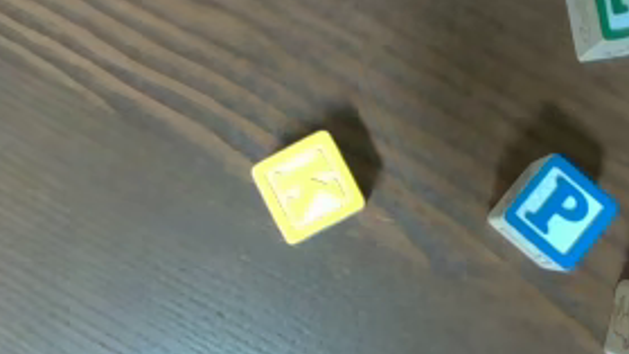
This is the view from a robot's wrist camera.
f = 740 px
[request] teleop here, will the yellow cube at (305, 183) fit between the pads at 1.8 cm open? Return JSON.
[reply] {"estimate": false}
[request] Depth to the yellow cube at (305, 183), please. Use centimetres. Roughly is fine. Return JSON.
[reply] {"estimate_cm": 25}
